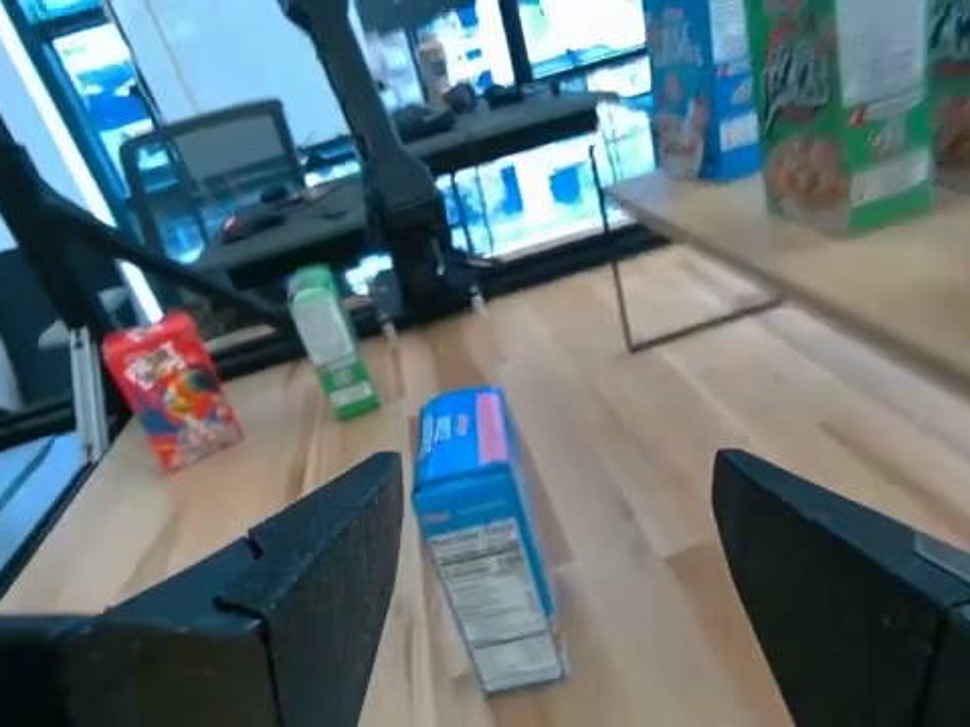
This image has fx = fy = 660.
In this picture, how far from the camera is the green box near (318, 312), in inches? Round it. ~22 in.
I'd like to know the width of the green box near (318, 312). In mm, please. ~42 mm.
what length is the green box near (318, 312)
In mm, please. ~141 mm.
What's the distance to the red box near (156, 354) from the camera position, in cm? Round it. ~56 cm.
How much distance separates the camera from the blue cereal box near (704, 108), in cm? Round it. ~42 cm.
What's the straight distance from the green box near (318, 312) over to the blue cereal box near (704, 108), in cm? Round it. ~34 cm.
